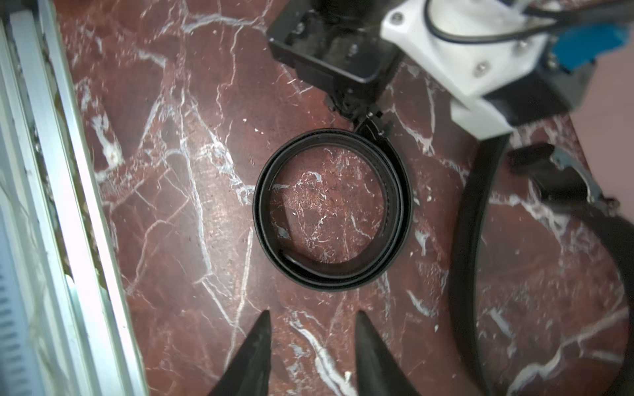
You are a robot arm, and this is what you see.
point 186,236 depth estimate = 22.6 centimetres
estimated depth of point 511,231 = 23.2 centimetres
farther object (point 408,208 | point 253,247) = Point 253,247
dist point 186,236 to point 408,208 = 21.7 centimetres
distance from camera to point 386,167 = 19.8 centimetres
